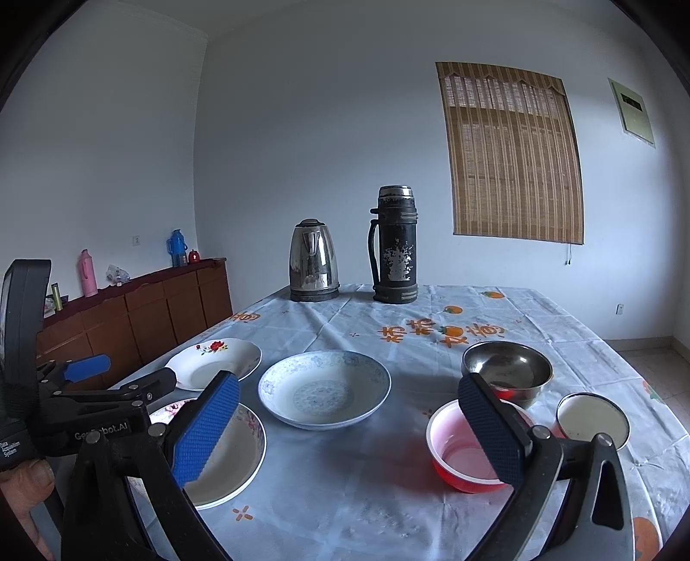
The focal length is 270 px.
> What depth would a depth sensor at the camera report for the blue-patterned plate @ (324, 388), in m?
Depth: 0.37 meters.
> I need to know: is the red plastic bowl @ (465, 448) over 0.11 meters from the camera? Reply YES or NO.
YES
> How far apart, point to point, are the spot at pixel (535, 259) and the blue-patterned plate @ (324, 388), in m?
I'd say 2.02 meters.
> If you measured straight from the red plastic bowl @ (465, 448) to the spot at pixel (500, 222) with a ruler, what would you get, in m?
The distance is about 1.95 meters.
> In the actual world, the spot at pixel (224, 124) is how far from the spot at pixel (190, 202), in m?
~0.93 meters
> please estimate depth for the spot at pixel (500, 222)
[m]
It's roughly 1.72 meters from the lens.
> Quick one: the spot at pixel (224, 124) or the spot at pixel (509, 160), which is farther out from the camera?
My answer is the spot at pixel (224, 124).
